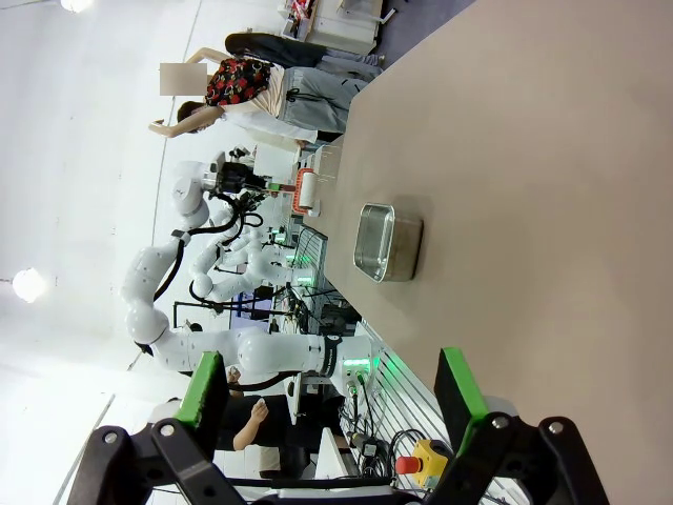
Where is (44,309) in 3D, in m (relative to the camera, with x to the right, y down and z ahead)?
(-3.856, 0.673, 3.951)

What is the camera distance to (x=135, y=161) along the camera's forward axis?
4.010 metres

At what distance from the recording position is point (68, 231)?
154.55 inches

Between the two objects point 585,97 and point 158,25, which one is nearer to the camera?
point 585,97

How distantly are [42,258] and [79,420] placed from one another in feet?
7.645

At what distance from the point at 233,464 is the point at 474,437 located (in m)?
3.654

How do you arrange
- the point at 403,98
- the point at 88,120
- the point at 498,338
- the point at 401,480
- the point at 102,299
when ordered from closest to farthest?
the point at 498,338 < the point at 403,98 < the point at 401,480 < the point at 88,120 < the point at 102,299

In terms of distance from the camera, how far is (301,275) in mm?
2257

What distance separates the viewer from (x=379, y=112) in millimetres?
898

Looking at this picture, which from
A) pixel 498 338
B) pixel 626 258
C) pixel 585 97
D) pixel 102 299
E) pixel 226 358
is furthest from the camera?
pixel 102 299

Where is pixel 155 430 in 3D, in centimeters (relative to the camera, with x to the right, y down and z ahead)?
(-4.8, 4.5, 8.6)

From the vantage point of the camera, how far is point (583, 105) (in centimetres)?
28.9

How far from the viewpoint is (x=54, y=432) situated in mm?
2449

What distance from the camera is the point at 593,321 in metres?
0.266

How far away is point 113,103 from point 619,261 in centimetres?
497.8

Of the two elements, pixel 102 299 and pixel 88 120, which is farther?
pixel 102 299

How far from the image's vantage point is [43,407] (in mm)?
2704

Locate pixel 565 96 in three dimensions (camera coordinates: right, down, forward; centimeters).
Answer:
(22.9, -16.3, 31.2)

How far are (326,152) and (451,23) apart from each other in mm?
1816

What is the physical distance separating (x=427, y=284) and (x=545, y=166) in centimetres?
27.0

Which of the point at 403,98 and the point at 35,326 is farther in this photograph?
the point at 35,326

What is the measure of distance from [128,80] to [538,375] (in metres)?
4.964

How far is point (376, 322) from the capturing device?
74.3 cm
